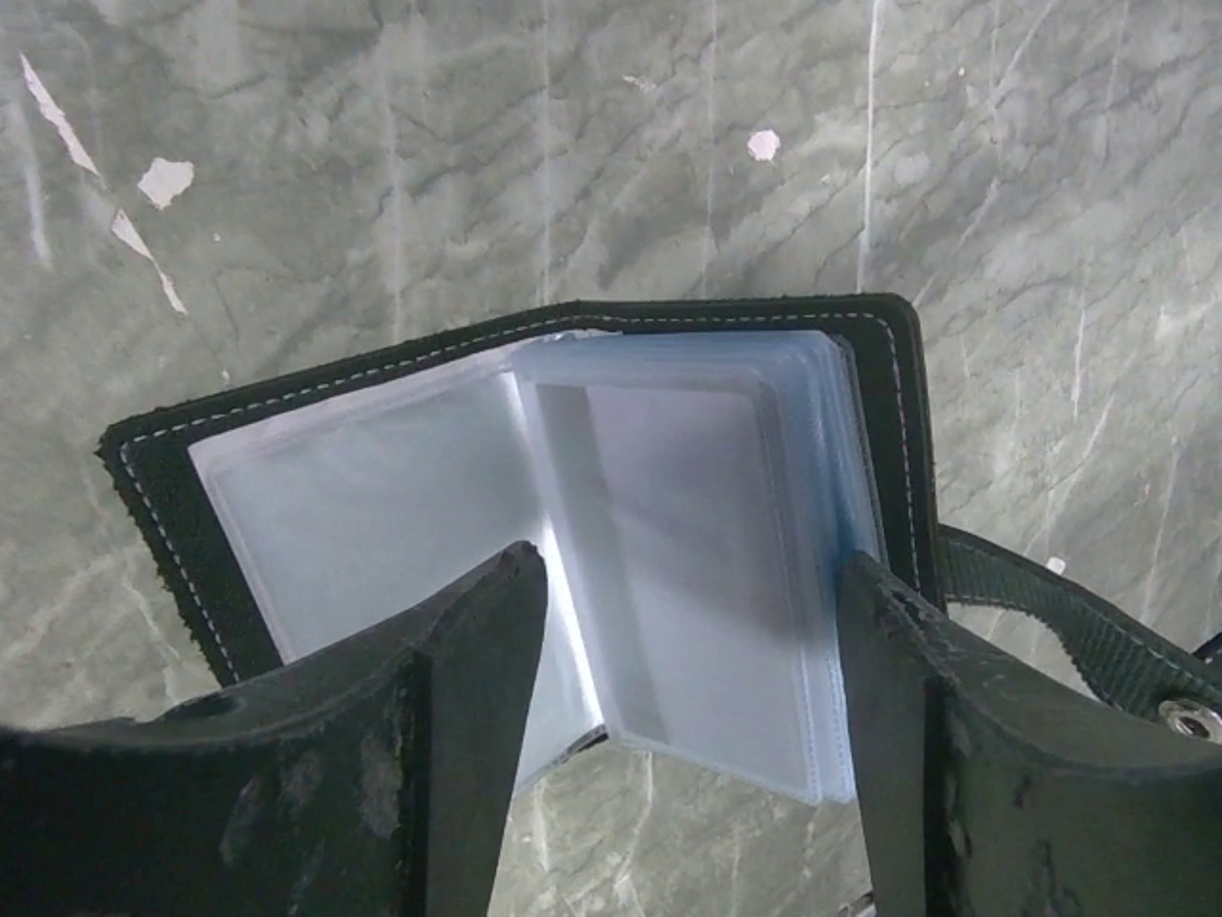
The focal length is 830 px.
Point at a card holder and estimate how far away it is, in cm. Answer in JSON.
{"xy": [650, 438], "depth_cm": 14.3}
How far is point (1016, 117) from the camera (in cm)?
20.4
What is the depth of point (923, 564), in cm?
13.9
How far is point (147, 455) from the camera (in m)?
0.131
